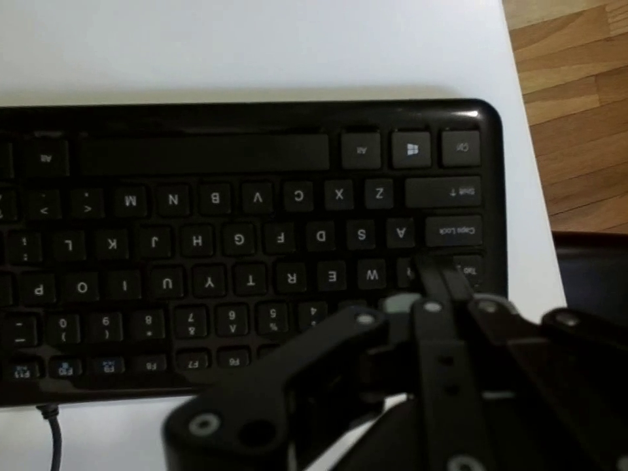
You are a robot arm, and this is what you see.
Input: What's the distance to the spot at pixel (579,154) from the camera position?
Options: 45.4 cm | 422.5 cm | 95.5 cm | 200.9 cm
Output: 95.5 cm
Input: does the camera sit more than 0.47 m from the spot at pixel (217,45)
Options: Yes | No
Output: No
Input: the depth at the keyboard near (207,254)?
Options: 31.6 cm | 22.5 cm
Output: 22.5 cm
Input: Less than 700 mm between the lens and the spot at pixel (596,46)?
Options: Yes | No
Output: No
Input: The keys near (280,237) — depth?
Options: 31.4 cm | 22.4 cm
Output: 22.4 cm
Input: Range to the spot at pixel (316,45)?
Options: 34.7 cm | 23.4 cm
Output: 23.4 cm
